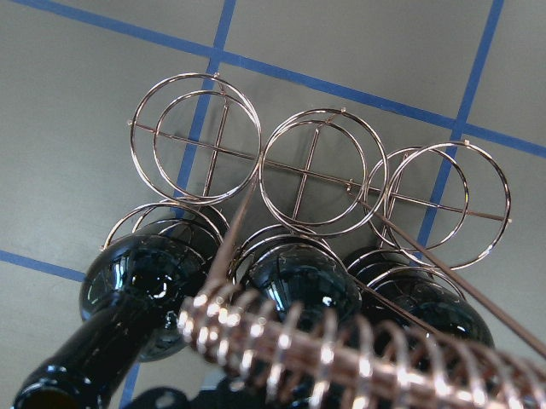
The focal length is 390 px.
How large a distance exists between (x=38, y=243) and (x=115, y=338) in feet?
0.90

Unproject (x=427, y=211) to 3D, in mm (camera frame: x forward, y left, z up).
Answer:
(382, -145, -10)

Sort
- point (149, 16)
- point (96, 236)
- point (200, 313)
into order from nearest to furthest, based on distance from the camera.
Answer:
point (200, 313) < point (149, 16) < point (96, 236)

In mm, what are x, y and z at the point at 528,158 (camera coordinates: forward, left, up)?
(376, -240, 41)

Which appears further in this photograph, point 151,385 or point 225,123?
point 151,385

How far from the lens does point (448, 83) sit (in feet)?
1.20

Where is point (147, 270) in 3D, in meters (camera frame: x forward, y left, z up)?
(0.214, 0.071, -0.037)

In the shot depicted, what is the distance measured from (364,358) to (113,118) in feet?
1.09

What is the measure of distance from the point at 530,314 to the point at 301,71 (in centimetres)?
33.1

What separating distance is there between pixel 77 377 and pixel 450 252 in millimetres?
346

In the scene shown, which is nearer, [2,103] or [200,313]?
[200,313]

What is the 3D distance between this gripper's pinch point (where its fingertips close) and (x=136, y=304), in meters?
0.09

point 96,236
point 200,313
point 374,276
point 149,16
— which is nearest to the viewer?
point 200,313

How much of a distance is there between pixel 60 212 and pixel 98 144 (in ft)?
0.25

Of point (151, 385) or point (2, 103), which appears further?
point (151, 385)

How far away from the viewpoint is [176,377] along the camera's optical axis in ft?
1.30

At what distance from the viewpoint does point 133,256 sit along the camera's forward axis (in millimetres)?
218

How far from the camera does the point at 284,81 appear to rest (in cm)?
36.5

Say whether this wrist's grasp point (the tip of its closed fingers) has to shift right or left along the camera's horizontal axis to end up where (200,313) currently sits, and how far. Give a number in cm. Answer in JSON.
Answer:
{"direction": "left", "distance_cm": 3.7}

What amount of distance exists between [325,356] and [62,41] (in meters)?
0.38

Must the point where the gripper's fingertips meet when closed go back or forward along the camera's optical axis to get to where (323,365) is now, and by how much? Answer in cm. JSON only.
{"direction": "back", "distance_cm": 5.1}

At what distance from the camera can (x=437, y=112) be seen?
370mm

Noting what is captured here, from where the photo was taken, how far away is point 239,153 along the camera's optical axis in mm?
372

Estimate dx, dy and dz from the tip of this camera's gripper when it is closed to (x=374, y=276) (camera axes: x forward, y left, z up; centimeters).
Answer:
(13.5, -6.1, 0.4)

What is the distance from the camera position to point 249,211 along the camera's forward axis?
378 mm

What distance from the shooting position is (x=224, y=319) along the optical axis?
0.434 feet

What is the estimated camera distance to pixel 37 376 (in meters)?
0.13
